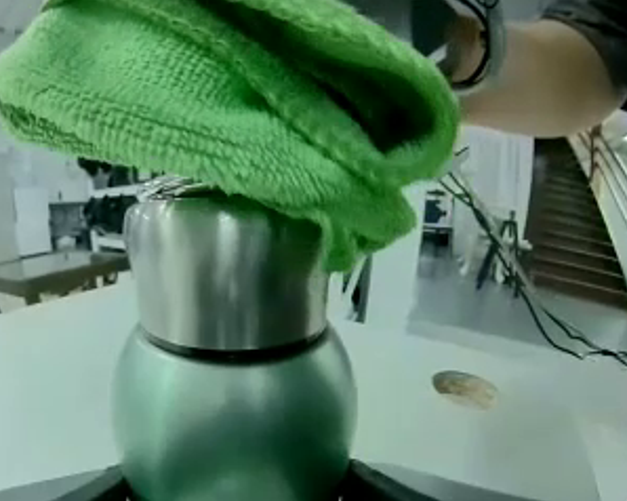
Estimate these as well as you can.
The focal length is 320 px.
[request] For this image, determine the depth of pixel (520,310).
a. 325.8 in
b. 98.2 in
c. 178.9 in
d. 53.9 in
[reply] b. 98.2 in
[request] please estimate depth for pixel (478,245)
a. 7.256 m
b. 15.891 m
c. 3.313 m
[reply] c. 3.313 m
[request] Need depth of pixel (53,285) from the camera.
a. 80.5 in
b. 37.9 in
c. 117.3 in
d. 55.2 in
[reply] b. 37.9 in
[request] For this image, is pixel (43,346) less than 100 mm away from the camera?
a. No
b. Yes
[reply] a. No
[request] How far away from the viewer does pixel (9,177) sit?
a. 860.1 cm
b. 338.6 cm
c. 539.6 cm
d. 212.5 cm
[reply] b. 338.6 cm
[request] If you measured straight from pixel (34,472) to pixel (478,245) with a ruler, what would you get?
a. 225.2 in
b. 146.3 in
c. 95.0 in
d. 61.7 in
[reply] b. 146.3 in
